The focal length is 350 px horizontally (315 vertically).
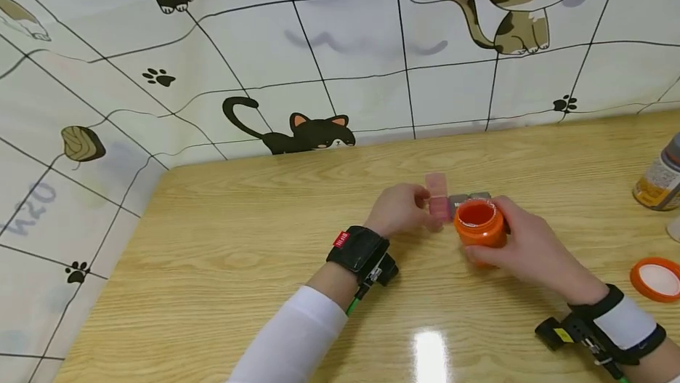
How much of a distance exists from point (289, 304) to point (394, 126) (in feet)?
1.142

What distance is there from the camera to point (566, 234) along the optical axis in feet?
1.350

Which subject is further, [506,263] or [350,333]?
[350,333]

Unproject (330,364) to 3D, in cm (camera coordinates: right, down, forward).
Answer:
(-1.0, 21.8, 39.8)

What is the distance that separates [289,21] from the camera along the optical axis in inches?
16.46

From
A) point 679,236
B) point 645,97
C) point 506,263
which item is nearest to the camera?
point 506,263

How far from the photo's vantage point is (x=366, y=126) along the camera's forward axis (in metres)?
0.565

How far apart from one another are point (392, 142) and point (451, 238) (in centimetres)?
23.0

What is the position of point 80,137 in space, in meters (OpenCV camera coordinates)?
(-0.368, -0.086, 0.537)

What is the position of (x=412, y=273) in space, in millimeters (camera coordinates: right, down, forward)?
(95, 118, 441)

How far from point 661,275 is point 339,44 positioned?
0.477 meters

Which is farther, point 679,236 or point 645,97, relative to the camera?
point 645,97

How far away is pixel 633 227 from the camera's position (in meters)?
0.395

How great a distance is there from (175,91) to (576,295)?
0.545 meters

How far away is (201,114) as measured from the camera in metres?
0.560

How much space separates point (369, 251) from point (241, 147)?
0.388 m

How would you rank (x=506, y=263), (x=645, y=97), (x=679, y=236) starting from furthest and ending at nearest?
(x=645, y=97)
(x=679, y=236)
(x=506, y=263)

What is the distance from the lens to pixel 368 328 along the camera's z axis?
1.356ft

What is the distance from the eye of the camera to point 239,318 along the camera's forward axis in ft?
1.546

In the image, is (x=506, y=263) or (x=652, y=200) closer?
(x=506, y=263)

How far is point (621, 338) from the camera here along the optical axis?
10.14 inches

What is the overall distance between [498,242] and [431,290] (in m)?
0.114

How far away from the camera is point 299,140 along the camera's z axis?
2.021 feet
